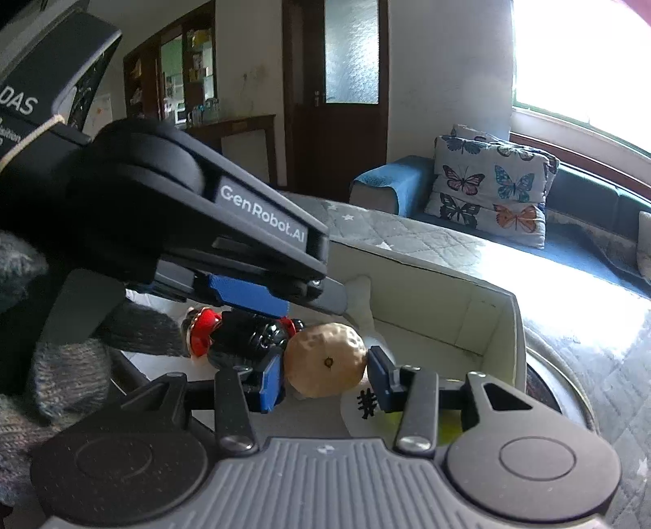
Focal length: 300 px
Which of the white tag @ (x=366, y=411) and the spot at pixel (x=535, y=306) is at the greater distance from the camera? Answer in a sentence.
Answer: Seen from the camera, of the white tag @ (x=366, y=411) and the spot at pixel (x=535, y=306) the further one is the spot at pixel (x=535, y=306).
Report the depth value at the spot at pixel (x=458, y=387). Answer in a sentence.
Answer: From the viewpoint of this photo, the spot at pixel (x=458, y=387) is 8.8 cm away.
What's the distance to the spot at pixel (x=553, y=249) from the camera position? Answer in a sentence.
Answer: The distance between the lens and the spot at pixel (x=553, y=249) is 107.9 cm.
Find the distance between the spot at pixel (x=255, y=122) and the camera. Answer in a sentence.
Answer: The z-distance from the camera to the spot at pixel (x=255, y=122) is 205.6 cm.
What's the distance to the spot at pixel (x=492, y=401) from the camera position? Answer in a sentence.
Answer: From the viewpoint of this photo, the spot at pixel (x=492, y=401) is 7.5 cm away.
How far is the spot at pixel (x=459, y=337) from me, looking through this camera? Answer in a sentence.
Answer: From where the picture was taken, the spot at pixel (x=459, y=337) is about 23.7 cm away.
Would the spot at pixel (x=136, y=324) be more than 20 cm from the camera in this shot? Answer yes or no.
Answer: no
